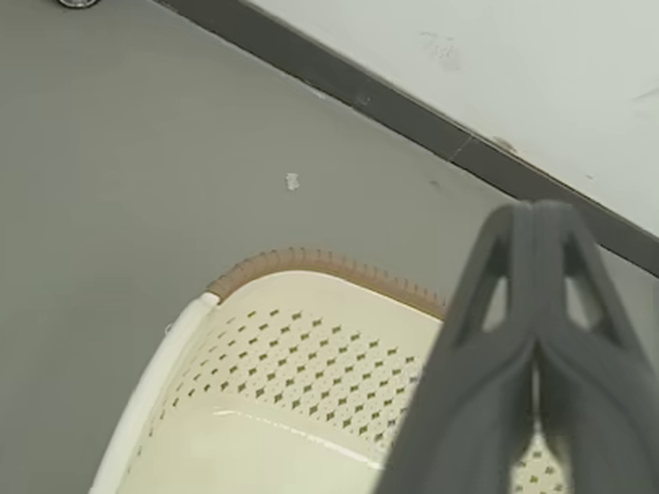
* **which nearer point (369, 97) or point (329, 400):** Point (329, 400).
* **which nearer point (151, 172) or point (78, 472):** Point (78, 472).
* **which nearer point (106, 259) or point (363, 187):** Point (106, 259).
